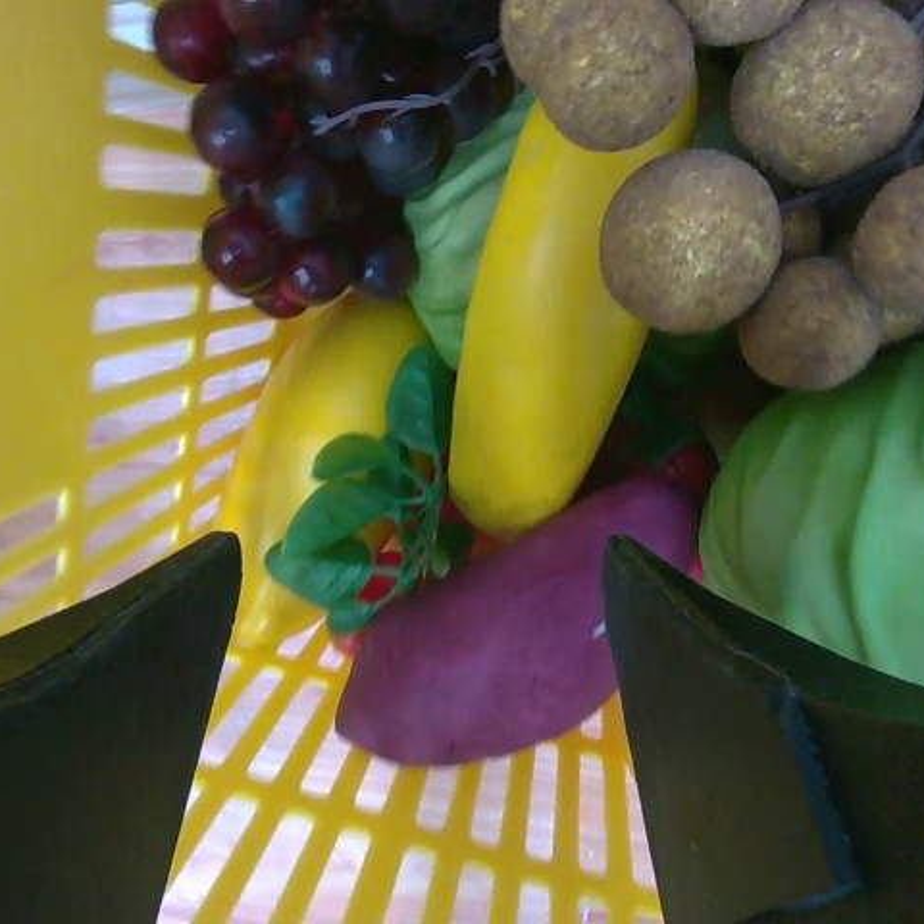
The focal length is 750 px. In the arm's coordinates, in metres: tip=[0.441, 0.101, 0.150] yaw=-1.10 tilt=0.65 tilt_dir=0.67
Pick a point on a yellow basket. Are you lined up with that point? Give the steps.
Yellow basket: at (52, 380)
Where the gripper would land if lowered straight down: (451, 492)
Offset right in the image ~ -0.082 m
Offset up in the image ~ 0.033 m
Image right, in the arm's axes = (cos(yaw), sin(yaw)) = (cos(-1.10), sin(-1.10)) = (0.454, -0.891)
Image up, in the arm's axes = (-sin(yaw), cos(yaw)) = (0.891, 0.454)
Move = offset right * image right + offset up * image up = -0.082 * (0.454, -0.891) + 0.033 * (0.891, 0.454) = (-0.008, 0.088) m
Target = tip + move = (0.441, 0.101) + (-0.008, 0.088) = (0.433, 0.189) m
Length of the move = sqrt((-0.008)**2 + 0.088**2) = 0.088 m
Lined up (within 0.02 m)? 0.088 >= 0.02, so no
